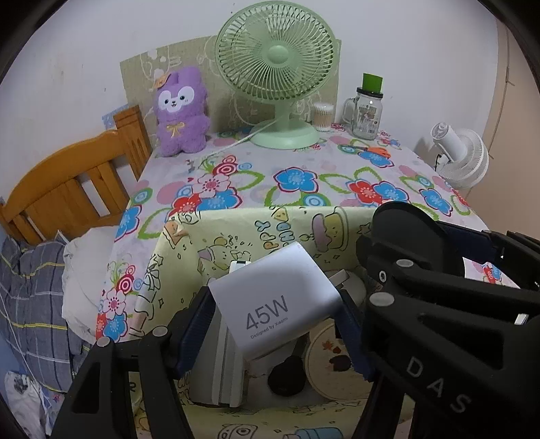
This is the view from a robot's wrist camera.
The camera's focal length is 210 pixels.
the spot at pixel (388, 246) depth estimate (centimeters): 8.6
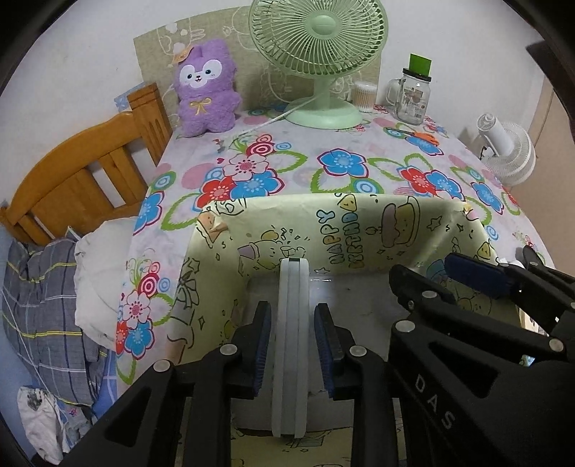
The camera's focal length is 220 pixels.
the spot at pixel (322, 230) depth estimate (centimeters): 14.4
